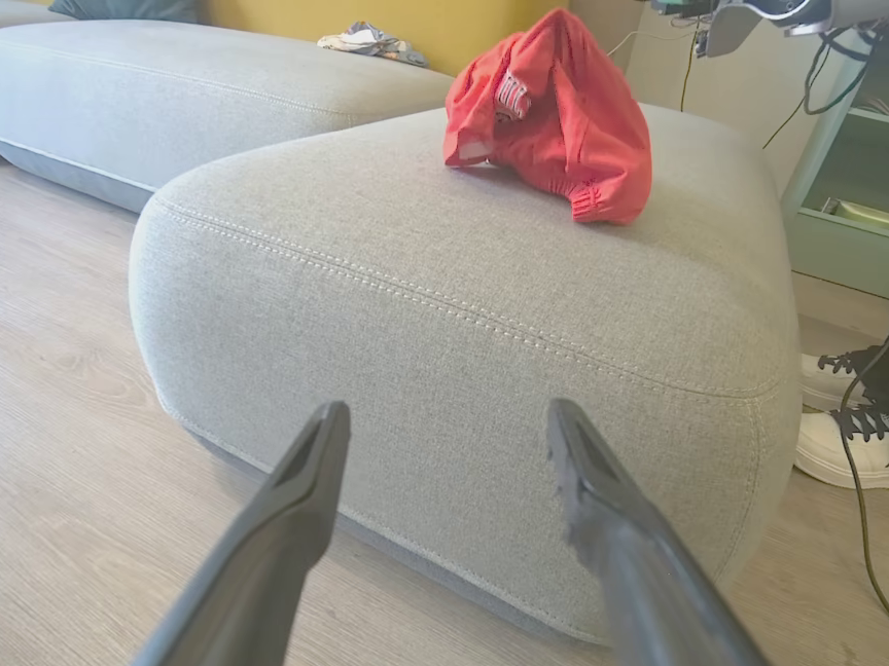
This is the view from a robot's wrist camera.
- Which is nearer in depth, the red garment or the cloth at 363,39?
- Comparing the red garment with the cloth at 363,39, the nearer to the camera is the red garment.
